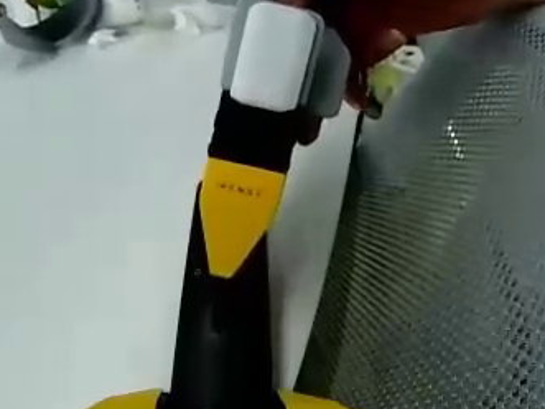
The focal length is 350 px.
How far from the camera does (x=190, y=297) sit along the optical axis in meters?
0.121

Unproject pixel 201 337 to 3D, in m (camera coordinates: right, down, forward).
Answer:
(-0.023, 0.045, 0.109)

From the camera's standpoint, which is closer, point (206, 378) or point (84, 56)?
point (206, 378)

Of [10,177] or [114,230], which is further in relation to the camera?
[10,177]

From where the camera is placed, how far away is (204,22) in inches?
17.96

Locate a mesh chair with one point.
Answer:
(537, 291)

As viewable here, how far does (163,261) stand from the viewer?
16.6cm

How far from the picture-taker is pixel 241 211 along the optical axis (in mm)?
104

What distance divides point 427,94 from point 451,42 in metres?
0.038

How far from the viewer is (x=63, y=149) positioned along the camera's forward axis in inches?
9.15

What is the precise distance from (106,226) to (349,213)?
14.7cm

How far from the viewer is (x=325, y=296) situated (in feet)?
0.573

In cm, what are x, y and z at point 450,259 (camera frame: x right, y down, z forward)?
(8.0, 2.3, 13.9)

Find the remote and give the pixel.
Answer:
[216, 338]

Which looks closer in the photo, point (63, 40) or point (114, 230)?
point (114, 230)

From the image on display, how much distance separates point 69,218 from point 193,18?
38.4cm

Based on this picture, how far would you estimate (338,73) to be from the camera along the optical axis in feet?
0.336

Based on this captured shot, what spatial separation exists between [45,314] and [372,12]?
7.66 inches

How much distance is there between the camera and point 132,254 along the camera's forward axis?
0.167 m
